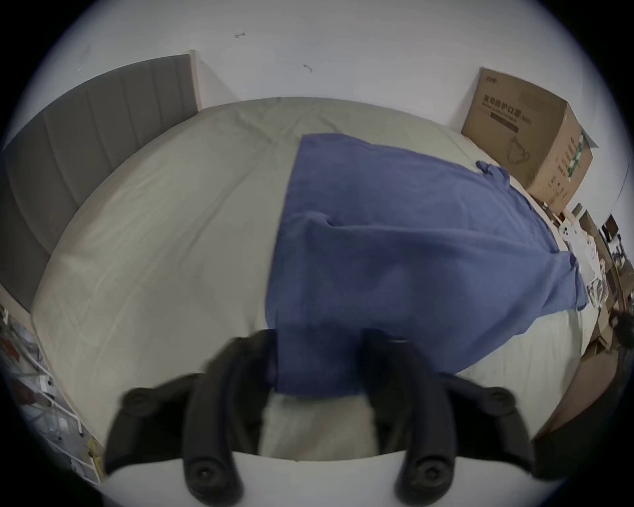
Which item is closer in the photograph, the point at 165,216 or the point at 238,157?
the point at 165,216

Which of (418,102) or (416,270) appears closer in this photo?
(416,270)

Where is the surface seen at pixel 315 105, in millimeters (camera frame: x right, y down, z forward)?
(-7, -539, 545)

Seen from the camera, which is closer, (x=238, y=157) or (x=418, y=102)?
(x=238, y=157)

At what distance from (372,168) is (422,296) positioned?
18.9cm

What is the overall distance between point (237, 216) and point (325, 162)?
5.87 inches

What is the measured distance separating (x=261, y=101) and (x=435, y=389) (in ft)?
3.193

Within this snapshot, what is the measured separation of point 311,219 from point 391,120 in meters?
0.583

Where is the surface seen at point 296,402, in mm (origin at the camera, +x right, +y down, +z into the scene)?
(-13, 94, 95)

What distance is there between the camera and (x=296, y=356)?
0.113 meters

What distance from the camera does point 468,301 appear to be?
142 millimetres

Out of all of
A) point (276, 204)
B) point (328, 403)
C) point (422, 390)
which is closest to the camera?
point (422, 390)

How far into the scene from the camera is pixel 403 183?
0.230 metres

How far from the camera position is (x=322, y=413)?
0.085 metres

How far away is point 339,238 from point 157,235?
0.199m

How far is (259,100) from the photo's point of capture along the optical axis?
67.0 centimetres

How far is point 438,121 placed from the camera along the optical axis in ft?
2.438

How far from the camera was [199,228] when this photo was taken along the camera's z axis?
6.46 inches

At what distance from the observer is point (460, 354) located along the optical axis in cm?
11.4

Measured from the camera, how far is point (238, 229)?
16.5cm

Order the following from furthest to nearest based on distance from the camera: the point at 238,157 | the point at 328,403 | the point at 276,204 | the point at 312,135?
the point at 312,135
the point at 238,157
the point at 276,204
the point at 328,403

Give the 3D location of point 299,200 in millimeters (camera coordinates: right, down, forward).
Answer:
(-18, -56, 191)
